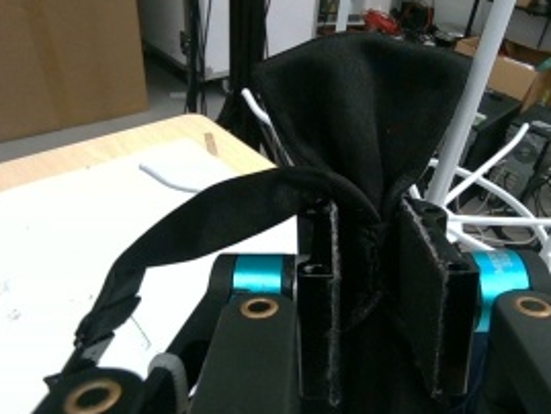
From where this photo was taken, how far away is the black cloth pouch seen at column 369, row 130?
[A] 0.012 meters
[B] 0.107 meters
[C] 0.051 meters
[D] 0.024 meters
B
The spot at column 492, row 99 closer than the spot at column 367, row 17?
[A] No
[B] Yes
B
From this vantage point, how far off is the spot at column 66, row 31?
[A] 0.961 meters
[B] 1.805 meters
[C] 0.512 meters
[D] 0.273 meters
B
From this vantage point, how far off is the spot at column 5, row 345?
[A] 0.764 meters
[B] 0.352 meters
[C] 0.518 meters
B
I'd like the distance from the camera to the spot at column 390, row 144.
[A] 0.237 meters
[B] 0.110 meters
B
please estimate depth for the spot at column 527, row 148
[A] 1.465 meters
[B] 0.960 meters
A
